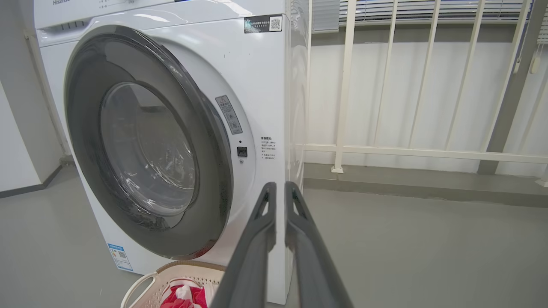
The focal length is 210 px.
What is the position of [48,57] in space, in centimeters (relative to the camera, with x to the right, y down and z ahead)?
(-54.1, -27.5, 47.9)

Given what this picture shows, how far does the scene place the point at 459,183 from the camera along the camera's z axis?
1158mm

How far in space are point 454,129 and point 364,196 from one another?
1.973 ft

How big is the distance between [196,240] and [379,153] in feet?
3.90

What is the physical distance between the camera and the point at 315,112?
1350 millimetres

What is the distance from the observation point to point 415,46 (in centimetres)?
111.7

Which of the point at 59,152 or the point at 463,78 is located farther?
the point at 59,152

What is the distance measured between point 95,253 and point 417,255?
4.195 ft

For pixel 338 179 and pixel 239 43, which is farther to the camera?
pixel 338 179

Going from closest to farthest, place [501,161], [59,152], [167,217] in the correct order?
[167,217] < [501,161] < [59,152]

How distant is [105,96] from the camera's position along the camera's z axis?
465mm

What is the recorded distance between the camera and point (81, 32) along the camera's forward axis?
1.432 ft

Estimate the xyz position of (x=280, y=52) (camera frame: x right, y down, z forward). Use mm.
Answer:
(14, -205, 361)

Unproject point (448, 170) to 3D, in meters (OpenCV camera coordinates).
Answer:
(1.140, -0.007, 1.320)

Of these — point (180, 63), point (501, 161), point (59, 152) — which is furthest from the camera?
point (59, 152)

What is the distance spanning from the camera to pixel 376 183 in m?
1.20

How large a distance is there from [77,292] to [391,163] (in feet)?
5.50

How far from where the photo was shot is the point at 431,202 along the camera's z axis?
1.12 meters

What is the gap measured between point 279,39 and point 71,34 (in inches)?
18.73

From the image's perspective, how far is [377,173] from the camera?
52.00 inches

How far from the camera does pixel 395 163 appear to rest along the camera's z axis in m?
1.38

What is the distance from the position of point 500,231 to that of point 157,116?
1396 millimetres

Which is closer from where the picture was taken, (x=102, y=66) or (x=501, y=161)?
(x=102, y=66)
